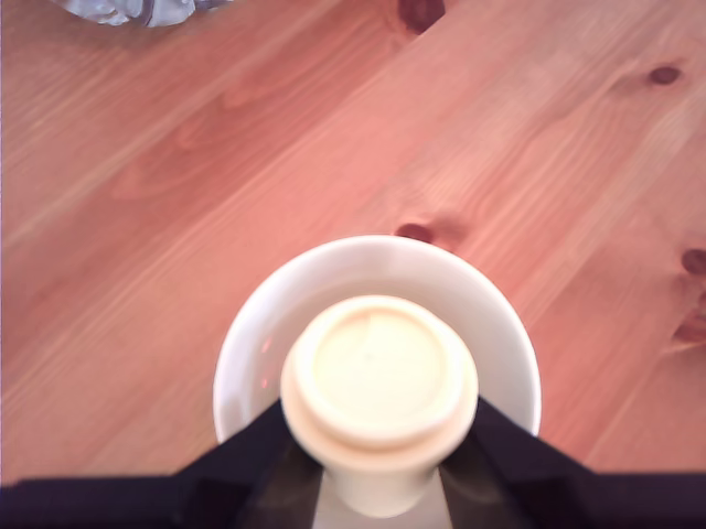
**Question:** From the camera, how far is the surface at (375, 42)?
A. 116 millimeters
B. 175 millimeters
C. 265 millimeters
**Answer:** C. 265 millimeters

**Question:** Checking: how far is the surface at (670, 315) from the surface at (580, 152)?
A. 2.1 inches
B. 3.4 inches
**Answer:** B. 3.4 inches

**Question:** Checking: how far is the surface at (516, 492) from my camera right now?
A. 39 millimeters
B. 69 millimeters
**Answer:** B. 69 millimeters

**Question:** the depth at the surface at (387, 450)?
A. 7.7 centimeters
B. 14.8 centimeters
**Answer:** A. 7.7 centimeters

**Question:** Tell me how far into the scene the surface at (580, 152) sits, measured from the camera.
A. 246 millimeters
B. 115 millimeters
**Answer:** A. 246 millimeters

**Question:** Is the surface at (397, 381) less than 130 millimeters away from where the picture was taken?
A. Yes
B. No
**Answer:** A. Yes

